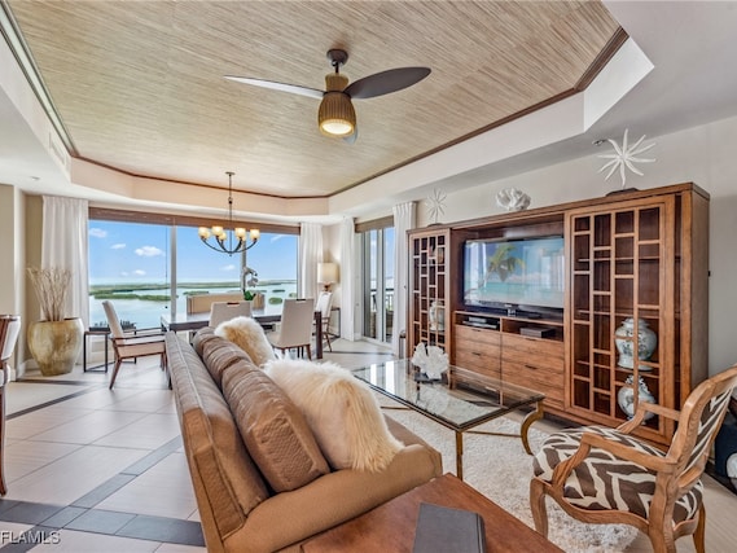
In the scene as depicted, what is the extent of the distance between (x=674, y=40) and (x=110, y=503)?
3.70 metres

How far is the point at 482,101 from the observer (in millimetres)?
2878

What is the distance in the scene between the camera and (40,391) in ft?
13.1

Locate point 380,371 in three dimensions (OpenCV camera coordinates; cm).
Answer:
(11, 80, 308)

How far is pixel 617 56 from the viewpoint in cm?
213

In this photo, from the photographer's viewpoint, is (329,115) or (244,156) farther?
(244,156)

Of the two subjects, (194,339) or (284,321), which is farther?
(284,321)

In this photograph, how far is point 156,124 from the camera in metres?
3.43

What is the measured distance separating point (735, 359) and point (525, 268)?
1.59 meters

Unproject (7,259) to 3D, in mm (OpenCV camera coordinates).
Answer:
(-4132, -195, 4354)

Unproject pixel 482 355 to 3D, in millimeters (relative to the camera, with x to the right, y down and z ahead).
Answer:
(1161, 797, 3603)

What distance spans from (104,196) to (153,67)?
10.9 feet

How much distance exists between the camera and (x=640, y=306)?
7.93 feet

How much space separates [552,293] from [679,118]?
1548 mm

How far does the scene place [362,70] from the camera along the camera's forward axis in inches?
97.1

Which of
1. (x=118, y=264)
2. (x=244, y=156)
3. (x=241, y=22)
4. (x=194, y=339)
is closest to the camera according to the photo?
(x=241, y=22)

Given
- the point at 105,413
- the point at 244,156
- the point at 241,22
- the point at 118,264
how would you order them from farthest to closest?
1. the point at 118,264
2. the point at 244,156
3. the point at 105,413
4. the point at 241,22

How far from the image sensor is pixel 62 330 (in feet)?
15.1

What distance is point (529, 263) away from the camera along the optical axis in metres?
3.39

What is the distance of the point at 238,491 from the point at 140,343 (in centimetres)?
381

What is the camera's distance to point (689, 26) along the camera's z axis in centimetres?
152

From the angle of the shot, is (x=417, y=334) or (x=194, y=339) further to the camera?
(x=417, y=334)

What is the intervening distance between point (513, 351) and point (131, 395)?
3.85 metres
